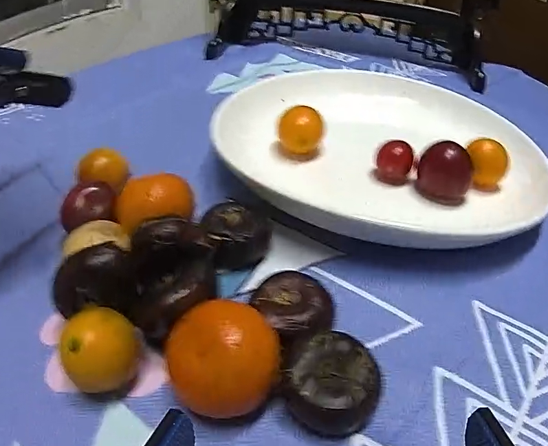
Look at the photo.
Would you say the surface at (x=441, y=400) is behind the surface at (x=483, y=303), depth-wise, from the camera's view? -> no
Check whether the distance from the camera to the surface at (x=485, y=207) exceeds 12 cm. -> yes
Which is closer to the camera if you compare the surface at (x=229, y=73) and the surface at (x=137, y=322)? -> The surface at (x=137, y=322) is closer.
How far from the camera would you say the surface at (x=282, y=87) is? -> The surface at (x=282, y=87) sits about 37.0 cm away.
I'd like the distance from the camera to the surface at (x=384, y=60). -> Somewhere near 58.0 cm.
